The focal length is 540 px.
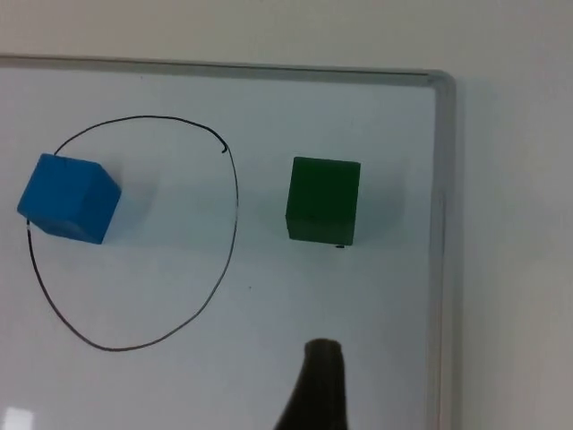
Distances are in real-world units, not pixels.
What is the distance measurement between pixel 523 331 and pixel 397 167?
15.6 centimetres

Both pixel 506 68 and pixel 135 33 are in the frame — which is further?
pixel 135 33

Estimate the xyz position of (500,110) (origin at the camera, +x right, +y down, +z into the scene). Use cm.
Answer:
(17.9, -10.0, 45.8)

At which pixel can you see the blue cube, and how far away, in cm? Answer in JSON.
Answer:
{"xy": [68, 198], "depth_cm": 40.4}

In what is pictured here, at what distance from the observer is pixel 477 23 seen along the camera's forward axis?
1.621ft

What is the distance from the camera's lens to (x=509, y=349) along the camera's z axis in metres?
0.385

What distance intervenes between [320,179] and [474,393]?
0.182 metres

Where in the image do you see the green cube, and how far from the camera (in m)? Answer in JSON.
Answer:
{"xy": [322, 200], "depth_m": 0.384}

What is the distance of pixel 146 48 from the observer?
520mm

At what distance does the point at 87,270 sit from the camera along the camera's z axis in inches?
17.23

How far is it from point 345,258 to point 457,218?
0.093m

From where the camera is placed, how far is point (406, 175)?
44.2cm

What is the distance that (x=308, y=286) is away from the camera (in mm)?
414

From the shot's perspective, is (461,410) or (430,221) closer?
(461,410)

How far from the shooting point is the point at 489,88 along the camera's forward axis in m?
0.467

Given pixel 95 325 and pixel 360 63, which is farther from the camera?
pixel 360 63

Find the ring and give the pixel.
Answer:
(235, 206)

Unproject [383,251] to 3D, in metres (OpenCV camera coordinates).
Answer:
(0.075, 0.016, 0.419)

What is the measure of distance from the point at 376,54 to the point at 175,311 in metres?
0.285

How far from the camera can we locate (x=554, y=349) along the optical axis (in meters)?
0.382
